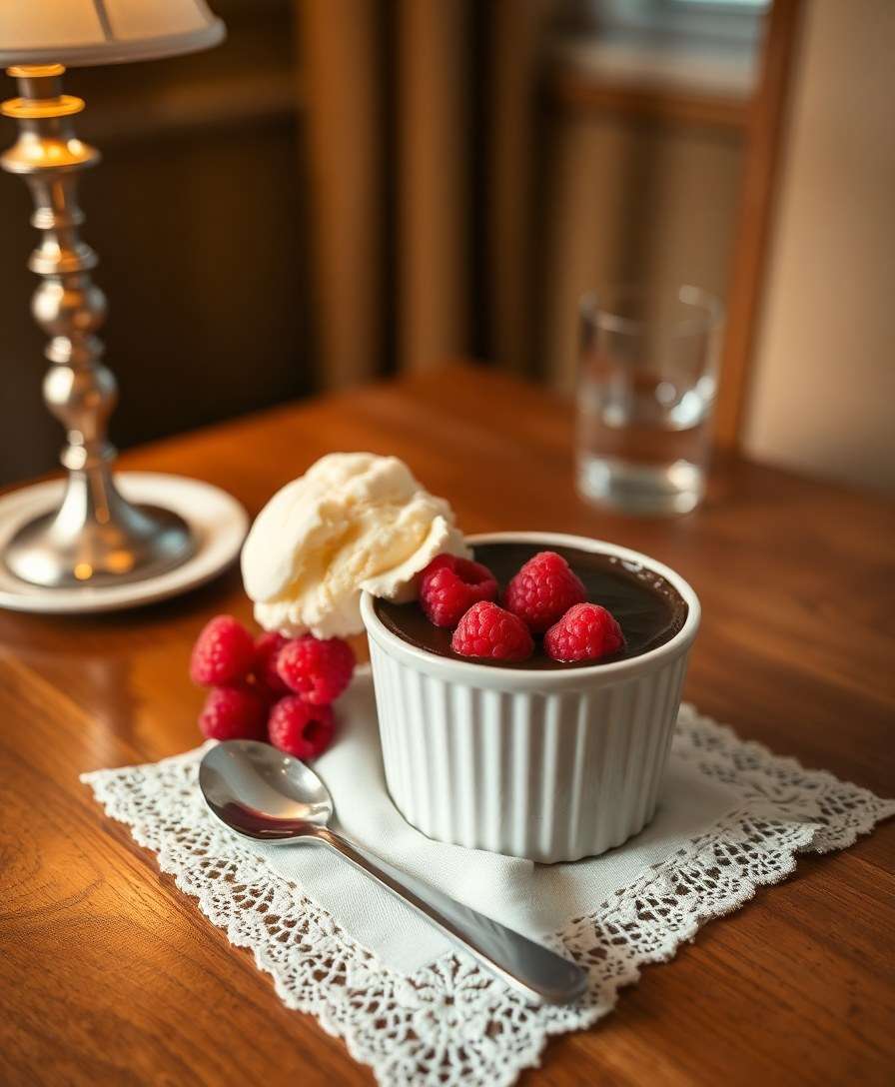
### Not the pixel distance, the real one: how far is the drinking glass seen at (647, 397) from pixel (492, 422)? In mm, please. Answer in JSON.
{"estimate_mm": 92}

### Not the pixel distance, the real one: how far is the white ceramic ramekin seen at (526, 735) from the raspberry seen at (583, 634)? In mm, please. Answer in JSON.
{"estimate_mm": 30}

### Not the pixel distance, the real one: how far is the white cloth napkin seen at (460, 865) from the silver spoon seen at (307, 815)? In mm, please. Answer in JSON.
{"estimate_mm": 49}

